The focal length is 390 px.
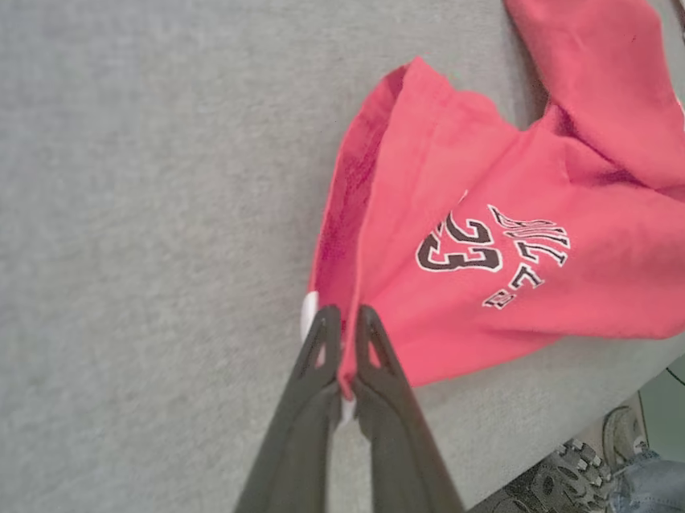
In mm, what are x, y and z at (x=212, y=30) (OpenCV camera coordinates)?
(-48, -84, 149)

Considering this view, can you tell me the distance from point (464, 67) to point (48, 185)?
7.60 inches

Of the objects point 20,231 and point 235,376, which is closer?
point 20,231

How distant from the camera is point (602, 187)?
227mm

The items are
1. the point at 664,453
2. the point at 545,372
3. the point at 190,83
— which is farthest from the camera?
the point at 664,453

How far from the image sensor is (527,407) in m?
0.227

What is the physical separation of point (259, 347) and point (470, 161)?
0.383 feet

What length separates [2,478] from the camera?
0.107 meters

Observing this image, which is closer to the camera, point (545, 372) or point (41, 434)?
point (41, 434)

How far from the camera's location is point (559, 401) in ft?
0.807

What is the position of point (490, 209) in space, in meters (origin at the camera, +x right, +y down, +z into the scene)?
(0.070, -0.022, 0.188)

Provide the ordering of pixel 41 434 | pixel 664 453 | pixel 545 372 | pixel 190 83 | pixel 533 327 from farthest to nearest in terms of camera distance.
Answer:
pixel 664 453, pixel 545 372, pixel 533 327, pixel 190 83, pixel 41 434

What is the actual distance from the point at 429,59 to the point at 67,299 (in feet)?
0.611

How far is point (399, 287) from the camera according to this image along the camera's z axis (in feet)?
0.497

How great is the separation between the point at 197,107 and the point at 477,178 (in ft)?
0.383

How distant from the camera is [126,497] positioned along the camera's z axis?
4.81 inches

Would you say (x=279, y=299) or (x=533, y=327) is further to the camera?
(x=533, y=327)

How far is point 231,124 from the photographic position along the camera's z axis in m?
0.148

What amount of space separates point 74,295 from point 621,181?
282 millimetres

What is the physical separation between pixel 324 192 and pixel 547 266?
10.6 centimetres

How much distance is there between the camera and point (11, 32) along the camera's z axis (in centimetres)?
12.0

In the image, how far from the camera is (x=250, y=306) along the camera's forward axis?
14.5cm

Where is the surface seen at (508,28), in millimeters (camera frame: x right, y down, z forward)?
(96, -132, 232)
